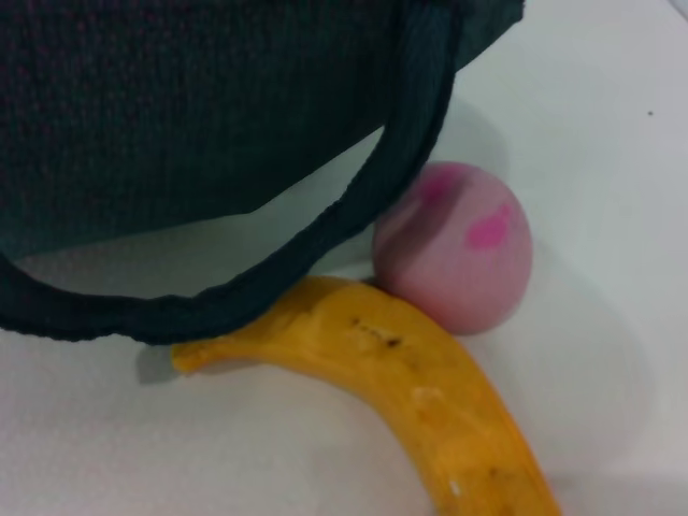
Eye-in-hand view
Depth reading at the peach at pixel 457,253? ~0.231 meters
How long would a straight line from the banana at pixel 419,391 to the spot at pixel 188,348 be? ~0.079 meters
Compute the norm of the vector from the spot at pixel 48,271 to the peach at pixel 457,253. ~0.150 meters
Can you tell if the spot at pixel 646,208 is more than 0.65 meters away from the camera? no
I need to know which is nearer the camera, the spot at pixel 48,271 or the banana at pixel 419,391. the banana at pixel 419,391
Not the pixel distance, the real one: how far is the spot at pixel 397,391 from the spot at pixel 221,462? ~0.062 meters
